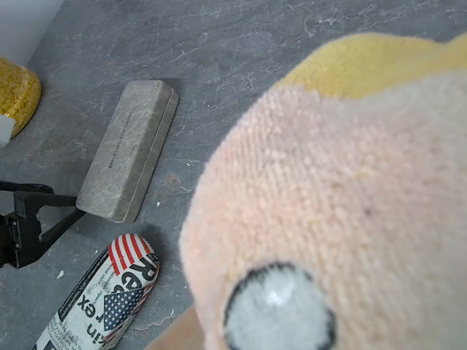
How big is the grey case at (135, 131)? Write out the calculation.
Physical size ≈ 16.2 cm
Edge pixels: (103, 217), (156, 80)
Size in pixels = sqrt((156 - 103)^2 + (217 - 80)^2) = 147 px
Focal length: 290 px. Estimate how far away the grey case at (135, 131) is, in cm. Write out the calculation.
Depth = focal length * physical size / size in pixels = 290 * 16.2 / 147 = 32.0 cm
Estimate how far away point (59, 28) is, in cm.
59.3
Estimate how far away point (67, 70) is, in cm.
51.5
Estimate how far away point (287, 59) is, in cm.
32.9
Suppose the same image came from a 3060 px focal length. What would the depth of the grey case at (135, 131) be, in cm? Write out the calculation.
Depth = focal length * physical size / size in pixels = 3060 * 16.2 / 147 = 337.2 cm
